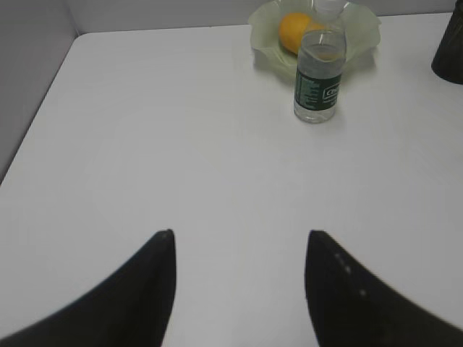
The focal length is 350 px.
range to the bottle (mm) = 426
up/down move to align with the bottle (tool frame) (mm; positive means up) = +43
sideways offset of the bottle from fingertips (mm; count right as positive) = +104
